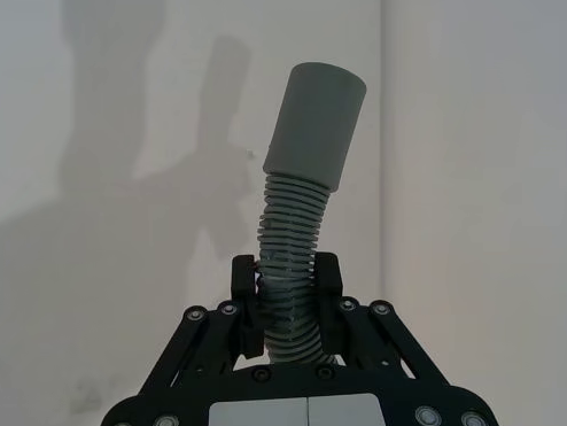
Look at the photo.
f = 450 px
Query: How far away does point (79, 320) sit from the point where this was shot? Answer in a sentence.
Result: The distance between the lens and point (79, 320) is 21.6 cm.
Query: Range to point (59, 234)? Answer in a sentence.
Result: The distance between the lens and point (59, 234) is 21.0 cm.
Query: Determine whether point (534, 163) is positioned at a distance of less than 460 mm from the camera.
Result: yes
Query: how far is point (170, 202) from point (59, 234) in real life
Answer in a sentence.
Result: Point (59, 234) and point (170, 202) sit about 5.8 cm from each other.
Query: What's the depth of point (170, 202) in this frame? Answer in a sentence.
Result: Point (170, 202) lies at roughly 24.1 cm from the camera.
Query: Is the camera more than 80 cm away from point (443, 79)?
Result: no
